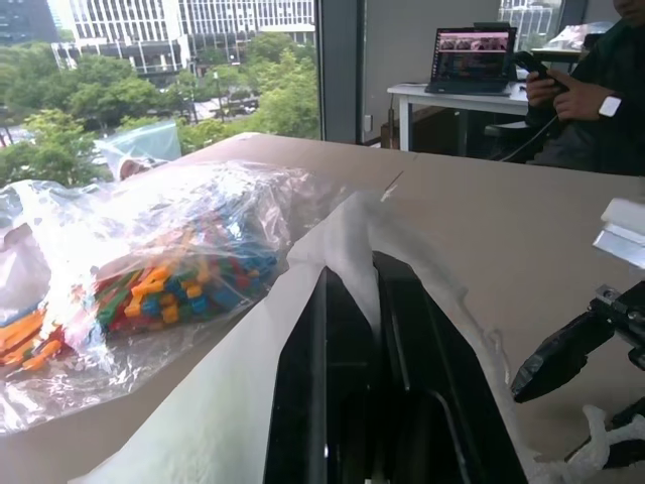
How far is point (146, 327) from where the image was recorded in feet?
0.92

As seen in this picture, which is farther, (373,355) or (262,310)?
(262,310)

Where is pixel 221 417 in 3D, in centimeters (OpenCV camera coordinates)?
(-2.6, 4.4, 10.1)

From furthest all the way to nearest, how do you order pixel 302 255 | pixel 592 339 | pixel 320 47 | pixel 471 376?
pixel 320 47, pixel 592 339, pixel 302 255, pixel 471 376

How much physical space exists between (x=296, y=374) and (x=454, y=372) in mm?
24

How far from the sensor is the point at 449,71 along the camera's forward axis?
1.00m

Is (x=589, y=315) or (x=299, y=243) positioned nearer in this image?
(x=299, y=243)

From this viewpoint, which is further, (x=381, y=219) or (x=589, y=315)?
(x=589, y=315)

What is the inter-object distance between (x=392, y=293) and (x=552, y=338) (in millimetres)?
177

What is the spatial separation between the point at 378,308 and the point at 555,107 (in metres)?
1.07

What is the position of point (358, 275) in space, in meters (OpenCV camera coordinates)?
(0.007, 0.006, 0.079)

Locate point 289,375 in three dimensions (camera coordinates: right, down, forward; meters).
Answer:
(-0.005, 0.020, 0.062)

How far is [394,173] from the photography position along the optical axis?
583 millimetres

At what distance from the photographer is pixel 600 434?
17.9 centimetres

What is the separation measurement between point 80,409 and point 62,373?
0.03 meters

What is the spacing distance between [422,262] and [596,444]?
13.2cm

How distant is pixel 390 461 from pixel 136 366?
9.57 inches

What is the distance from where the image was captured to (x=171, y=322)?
0.937 feet

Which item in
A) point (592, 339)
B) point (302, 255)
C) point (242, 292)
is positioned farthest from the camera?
point (242, 292)

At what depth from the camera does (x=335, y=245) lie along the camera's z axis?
92 millimetres

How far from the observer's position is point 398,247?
11.9 cm

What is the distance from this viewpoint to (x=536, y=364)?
20.3 centimetres

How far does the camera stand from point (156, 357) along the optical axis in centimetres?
26.7
